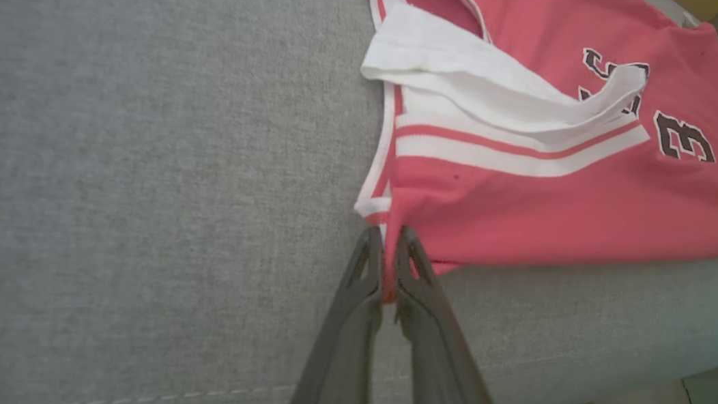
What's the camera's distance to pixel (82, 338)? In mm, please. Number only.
96
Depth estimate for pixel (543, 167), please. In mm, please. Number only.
144
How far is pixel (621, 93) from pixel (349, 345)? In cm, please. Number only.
17
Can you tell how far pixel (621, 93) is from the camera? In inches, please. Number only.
6
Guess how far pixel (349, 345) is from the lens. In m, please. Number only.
0.06
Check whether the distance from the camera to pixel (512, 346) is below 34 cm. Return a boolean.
True
